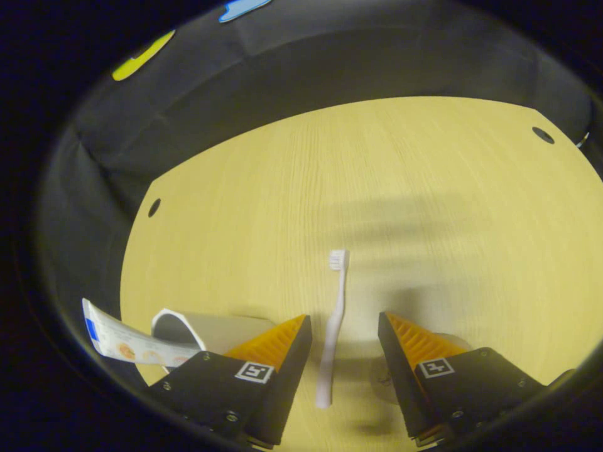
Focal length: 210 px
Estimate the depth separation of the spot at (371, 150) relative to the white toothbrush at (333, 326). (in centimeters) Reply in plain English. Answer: Depth-wise, the spot at (371, 150) exceeds the white toothbrush at (333, 326) by 8.5 centimetres.
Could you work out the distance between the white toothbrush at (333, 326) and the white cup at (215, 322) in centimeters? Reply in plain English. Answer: The straight-line distance between the white toothbrush at (333, 326) and the white cup at (215, 322) is 10.5 centimetres.
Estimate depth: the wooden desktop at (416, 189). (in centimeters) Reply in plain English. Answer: The wooden desktop at (416, 189) is at a depth of 19.9 centimetres.
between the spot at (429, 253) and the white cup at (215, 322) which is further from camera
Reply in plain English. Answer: Comparing how far the spot at (429, 253) and the white cup at (215, 322) are from the camera, the farther is the spot at (429, 253).
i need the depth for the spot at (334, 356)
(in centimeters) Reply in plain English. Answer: The camera sees the spot at (334, 356) at a depth of 15.2 centimetres.
